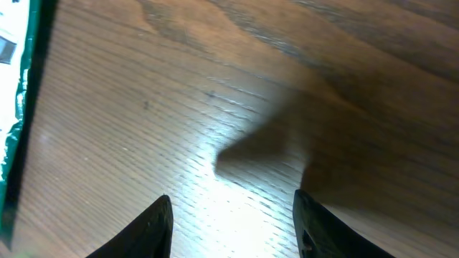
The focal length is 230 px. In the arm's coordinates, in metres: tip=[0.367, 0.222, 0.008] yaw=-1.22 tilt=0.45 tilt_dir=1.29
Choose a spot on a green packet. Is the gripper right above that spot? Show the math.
Green packet: at (13, 64)
Where the gripper would land: (241, 193)
Gap right in the image: about -0.133 m
Gap up in the image: about 0.065 m
Image right, in the arm's axes = (cos(yaw), sin(yaw)) = (cos(-1.22), sin(-1.22)) = (0.344, -0.939)
Image up, in the arm's axes = (-sin(yaw), cos(yaw)) = (0.939, 0.344)
Move = gap right * image right + gap up * image up = -0.133 * (0.344, -0.939) + 0.065 * (0.939, 0.344) = (0.015, 0.147) m
Target = tip + move = (0.367, 0.222) + (0.015, 0.147) = (0.382, 0.369) m
Distance to move = sqrt(0.015^2 + 0.147^2) = 0.148 m
Lined up (within 0.02 m)? 0.148 >= 0.02, so no
